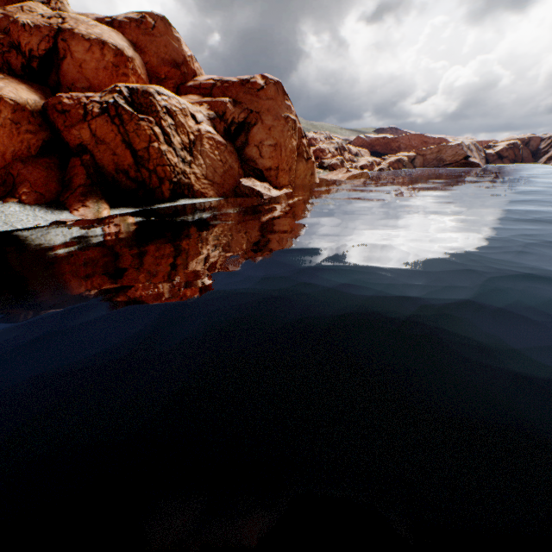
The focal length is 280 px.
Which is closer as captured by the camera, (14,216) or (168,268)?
(168,268)

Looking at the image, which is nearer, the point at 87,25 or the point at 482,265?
the point at 482,265

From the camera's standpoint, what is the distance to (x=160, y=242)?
22547 mm

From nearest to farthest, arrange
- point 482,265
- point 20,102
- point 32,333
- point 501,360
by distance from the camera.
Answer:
1. point 501,360
2. point 32,333
3. point 482,265
4. point 20,102

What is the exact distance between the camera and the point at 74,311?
42.0 ft

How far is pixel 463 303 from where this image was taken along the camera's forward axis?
41.1ft

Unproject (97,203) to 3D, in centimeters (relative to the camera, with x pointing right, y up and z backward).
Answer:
(-2188, 885, -3391)

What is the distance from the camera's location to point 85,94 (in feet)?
122

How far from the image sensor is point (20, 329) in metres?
11.6

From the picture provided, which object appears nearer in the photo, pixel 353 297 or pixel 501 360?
pixel 501 360

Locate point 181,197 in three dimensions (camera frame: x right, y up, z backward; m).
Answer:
(-14.43, 11.92, -42.16)

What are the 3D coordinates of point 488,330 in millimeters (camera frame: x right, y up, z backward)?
(8197, -2111, -10641)

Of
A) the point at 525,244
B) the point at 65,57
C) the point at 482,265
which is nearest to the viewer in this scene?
the point at 482,265

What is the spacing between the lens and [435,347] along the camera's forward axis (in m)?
9.85

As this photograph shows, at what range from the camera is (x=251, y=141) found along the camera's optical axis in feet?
163

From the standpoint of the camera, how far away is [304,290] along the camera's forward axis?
14.2 metres

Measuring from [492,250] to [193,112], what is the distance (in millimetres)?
45331

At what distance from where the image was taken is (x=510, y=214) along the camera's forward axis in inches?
1118

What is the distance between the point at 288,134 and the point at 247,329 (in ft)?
161

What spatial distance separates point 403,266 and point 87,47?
173 feet

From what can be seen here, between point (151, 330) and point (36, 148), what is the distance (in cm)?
4063

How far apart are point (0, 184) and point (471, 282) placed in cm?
4821

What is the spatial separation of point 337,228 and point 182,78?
156 ft
